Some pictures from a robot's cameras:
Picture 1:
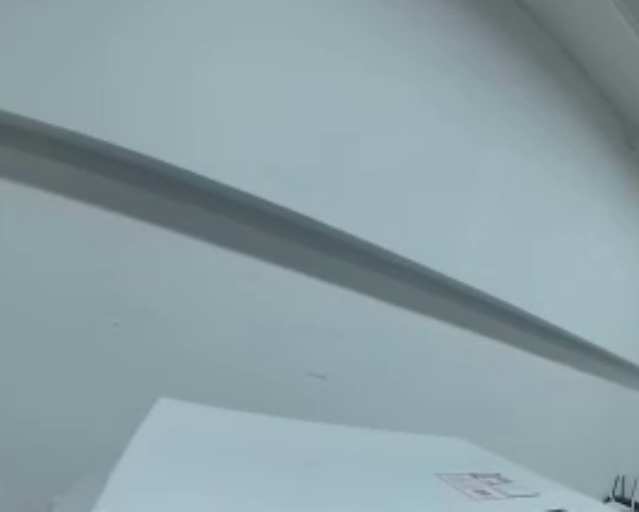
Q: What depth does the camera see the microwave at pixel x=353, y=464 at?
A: 1.0 ft.
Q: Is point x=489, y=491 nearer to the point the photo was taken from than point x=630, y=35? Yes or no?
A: Yes.
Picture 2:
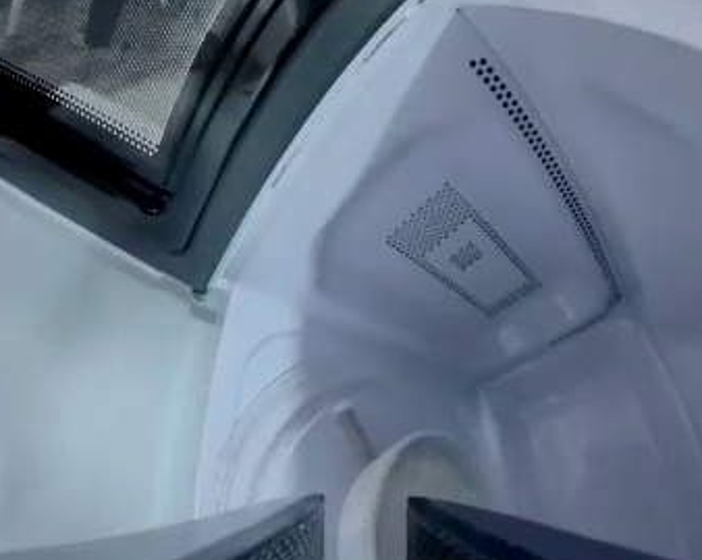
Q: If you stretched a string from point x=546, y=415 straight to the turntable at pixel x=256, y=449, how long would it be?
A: 0.8 ft.
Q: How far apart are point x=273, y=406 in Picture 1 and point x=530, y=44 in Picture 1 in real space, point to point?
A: 7.0 ft.
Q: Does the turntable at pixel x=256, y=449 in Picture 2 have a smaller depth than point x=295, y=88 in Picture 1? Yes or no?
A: Yes.
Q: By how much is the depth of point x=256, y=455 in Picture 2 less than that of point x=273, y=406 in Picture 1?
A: 3.8 ft.
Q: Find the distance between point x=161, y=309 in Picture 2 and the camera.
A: 0.6 ft.
